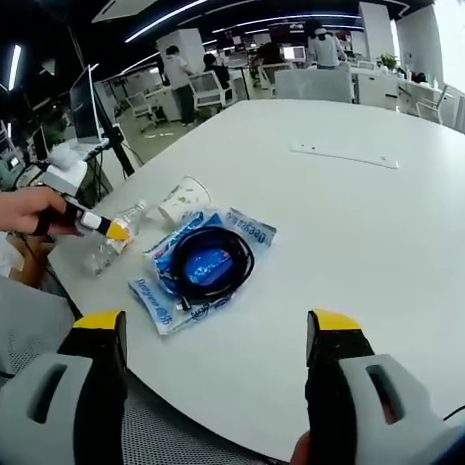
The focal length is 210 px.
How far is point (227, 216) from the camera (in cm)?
35.8
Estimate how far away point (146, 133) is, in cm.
400.1
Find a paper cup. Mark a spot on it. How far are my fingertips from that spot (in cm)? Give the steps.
Where the fingertips would meet: pixel (229, 304), depth ≈ 12.8 cm
Paper cup: pixel (191, 197), depth ≈ 37.0 cm
Ahead = object depth − fingertip depth = 37.0 − 12.8 = 24.2 cm
Right of the fingertips ≈ -4.7 cm
Down from the fingertips ≈ -9.2 cm
Total distance = √(ahead² + right² + down²) = √(24.2² + (-4.7)² + (-9.2)²) = 26.3 cm
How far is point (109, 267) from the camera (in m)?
0.360
